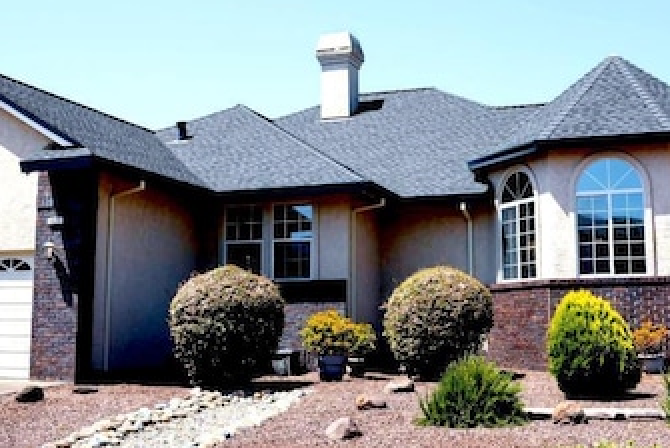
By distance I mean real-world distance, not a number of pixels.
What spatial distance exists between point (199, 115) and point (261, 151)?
12.8 ft

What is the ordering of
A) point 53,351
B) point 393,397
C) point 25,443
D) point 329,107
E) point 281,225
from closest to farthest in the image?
point 25,443
point 393,397
point 53,351
point 281,225
point 329,107

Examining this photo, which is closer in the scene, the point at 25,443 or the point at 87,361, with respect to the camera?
the point at 25,443

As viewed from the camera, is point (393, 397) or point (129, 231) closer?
point (393, 397)

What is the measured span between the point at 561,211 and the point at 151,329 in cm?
802

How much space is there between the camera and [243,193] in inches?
691

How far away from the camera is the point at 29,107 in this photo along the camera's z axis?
51.8 feet

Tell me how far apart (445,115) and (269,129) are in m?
4.39

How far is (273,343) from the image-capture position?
14.0 meters

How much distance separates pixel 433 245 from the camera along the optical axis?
1842 centimetres

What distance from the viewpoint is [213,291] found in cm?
1372

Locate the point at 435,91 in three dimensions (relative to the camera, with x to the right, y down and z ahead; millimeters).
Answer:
(2620, -3485, 22407)

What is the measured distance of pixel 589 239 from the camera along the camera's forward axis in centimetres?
1527

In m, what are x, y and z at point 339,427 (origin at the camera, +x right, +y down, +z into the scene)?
(0.05, 2.27, 9.80)

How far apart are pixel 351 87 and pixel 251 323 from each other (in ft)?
33.3

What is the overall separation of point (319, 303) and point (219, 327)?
3917mm

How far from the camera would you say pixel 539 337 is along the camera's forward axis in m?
15.4

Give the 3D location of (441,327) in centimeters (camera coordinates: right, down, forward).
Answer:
(172, 166, 1404)

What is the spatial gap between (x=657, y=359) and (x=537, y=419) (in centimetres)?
465

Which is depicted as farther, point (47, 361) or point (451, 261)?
point (451, 261)

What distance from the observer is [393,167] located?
63.2 ft

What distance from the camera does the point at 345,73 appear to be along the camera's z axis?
22.0 m

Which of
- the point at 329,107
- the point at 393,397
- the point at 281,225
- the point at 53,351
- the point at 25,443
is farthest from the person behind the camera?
the point at 329,107
